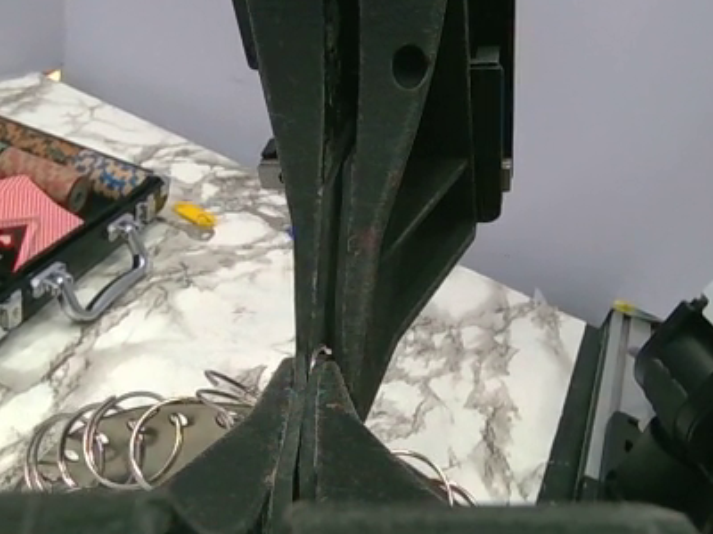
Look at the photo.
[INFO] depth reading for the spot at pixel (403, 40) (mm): 155
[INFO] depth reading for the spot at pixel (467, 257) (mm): 787
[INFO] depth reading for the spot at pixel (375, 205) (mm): 157
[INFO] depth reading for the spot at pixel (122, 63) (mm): 867
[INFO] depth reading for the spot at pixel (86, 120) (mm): 777
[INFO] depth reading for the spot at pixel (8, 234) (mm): 500
